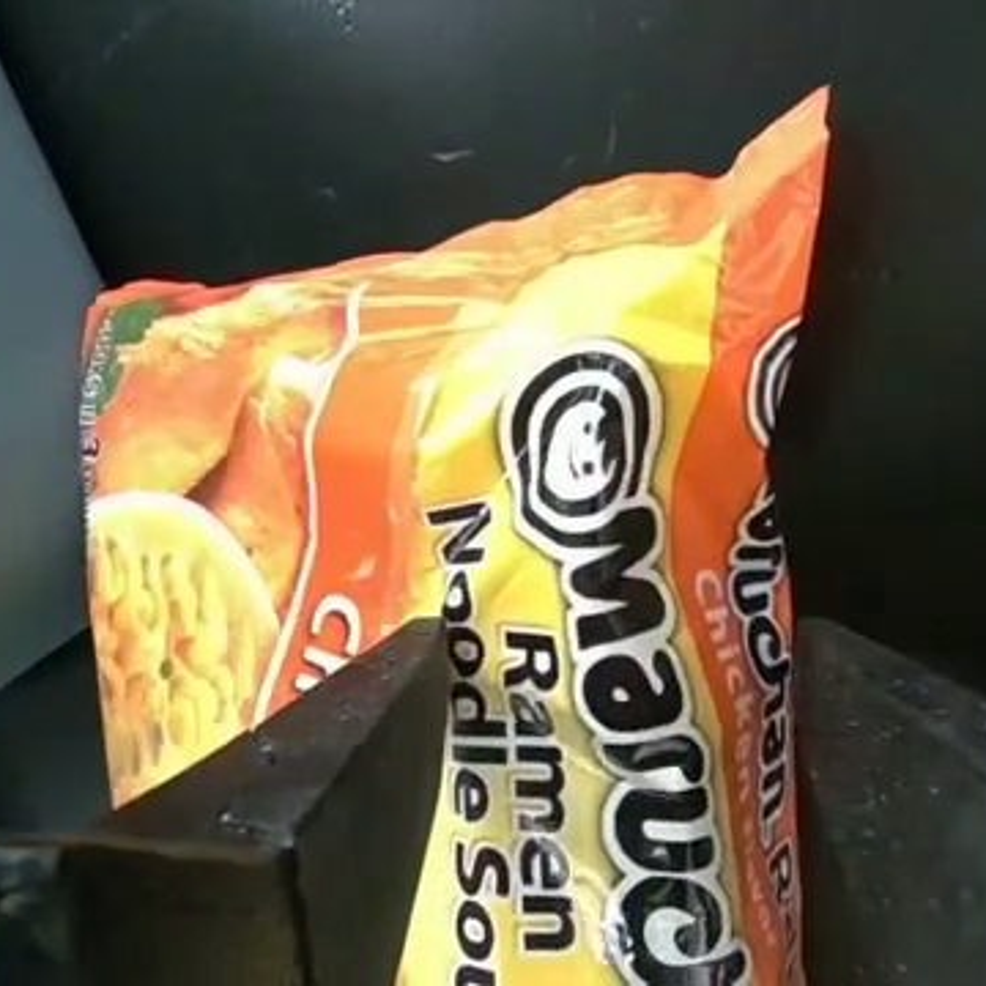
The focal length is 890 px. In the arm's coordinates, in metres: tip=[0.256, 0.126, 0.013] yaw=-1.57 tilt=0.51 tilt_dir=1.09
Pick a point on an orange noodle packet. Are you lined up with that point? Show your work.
Orange noodle packet: at (477, 658)
Going straight down, the gripper lands at: (624, 655)
Error right in the image ≈ -0.009 m
Error up in the image ≈ 0.004 m
Image right, in the arm's axes = (cos(yaw), sin(yaw)) = (cos(-1.57), sin(-1.57)) = (0.001, -1.000)
Image up, in the arm's axes = (-sin(yaw), cos(yaw)) = (1.000, 0.001)
Move = error right × image right + error up × image up = -0.009 × (0.001, -1.000) + 0.004 × (1.000, 0.001) = (0.004, 0.009) m
Goal = tip + move = (0.256, 0.126) + (0.004, 0.009) = (0.260, 0.135) m
Distance to move = √(0.004² + 0.009²) = 0.010 m
Lined up (within 0.02 m)? 0.010 < 0.02, so yes
